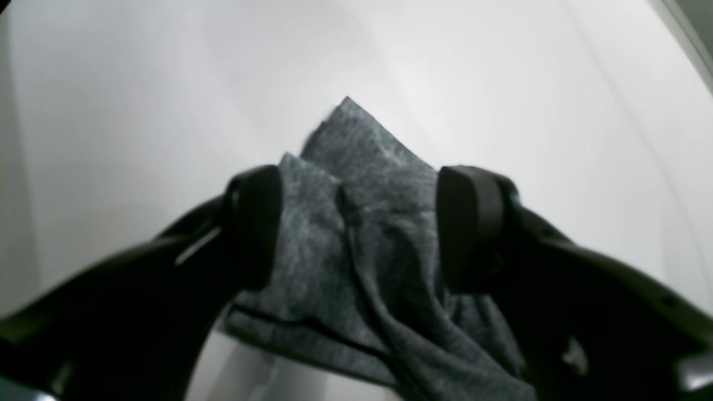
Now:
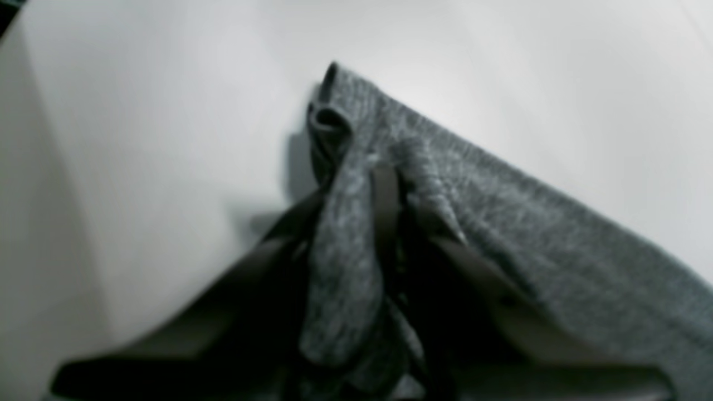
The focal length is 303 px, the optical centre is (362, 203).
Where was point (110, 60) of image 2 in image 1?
[57, 34]
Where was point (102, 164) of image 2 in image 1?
[40, 122]
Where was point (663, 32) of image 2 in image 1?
[558, 70]
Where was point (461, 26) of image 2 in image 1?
[383, 45]
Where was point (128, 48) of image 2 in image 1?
[76, 25]
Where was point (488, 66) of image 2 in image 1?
[403, 81]
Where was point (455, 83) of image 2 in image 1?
[373, 91]
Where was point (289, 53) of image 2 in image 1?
[226, 48]
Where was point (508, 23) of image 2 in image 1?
[424, 48]
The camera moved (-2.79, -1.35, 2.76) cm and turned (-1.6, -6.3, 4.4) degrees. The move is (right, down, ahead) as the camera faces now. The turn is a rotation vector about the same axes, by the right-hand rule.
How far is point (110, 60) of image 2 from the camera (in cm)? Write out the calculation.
In image 1: (57, 34)
Lens distortion: too large to triangulate
Estimated depth: about 12.3 cm
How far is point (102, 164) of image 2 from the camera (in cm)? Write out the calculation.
In image 1: (40, 122)
Lens distortion: too large to triangulate
Estimated depth: about 11.6 cm
